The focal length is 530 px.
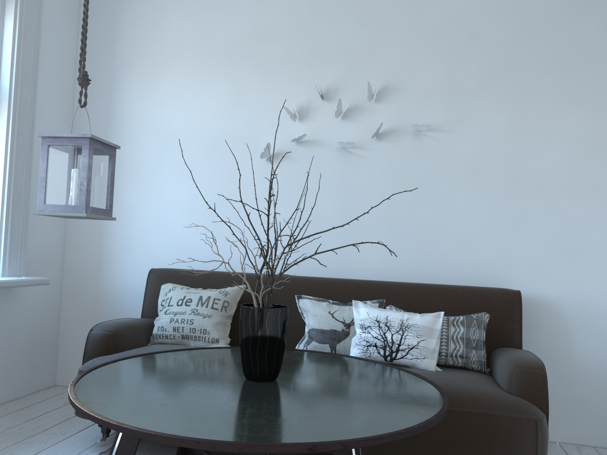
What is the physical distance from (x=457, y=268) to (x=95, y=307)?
7.68ft

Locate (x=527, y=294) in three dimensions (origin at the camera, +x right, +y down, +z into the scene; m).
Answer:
(1.26, 0.32, 2.95)

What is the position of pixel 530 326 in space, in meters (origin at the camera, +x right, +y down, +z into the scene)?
(1.27, 0.50, 2.94)

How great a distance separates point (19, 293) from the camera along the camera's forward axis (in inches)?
125

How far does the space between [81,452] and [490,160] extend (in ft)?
8.57

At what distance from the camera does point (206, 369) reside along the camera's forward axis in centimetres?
204

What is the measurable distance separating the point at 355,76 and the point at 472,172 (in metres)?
0.91

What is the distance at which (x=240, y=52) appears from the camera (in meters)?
3.36

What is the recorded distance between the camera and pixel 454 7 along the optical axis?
310cm

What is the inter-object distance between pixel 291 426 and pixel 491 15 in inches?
105

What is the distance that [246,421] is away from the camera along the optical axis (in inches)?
56.8

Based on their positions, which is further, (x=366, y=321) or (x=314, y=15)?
(x=314, y=15)

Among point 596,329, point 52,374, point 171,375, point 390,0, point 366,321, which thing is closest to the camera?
point 171,375

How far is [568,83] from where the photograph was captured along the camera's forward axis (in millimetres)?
2951

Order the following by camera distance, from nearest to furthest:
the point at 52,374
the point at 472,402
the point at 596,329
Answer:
1. the point at 472,402
2. the point at 596,329
3. the point at 52,374

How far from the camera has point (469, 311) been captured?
276 centimetres

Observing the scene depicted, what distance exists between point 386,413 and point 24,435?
6.47 feet

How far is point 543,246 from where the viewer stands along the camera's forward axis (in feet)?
9.66

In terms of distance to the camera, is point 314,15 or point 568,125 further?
point 314,15

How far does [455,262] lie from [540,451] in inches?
47.4

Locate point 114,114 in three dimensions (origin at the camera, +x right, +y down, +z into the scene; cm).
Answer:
(-127, -83, 353)

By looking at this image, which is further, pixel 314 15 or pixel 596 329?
pixel 314 15

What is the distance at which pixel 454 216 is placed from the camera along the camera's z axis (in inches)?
120
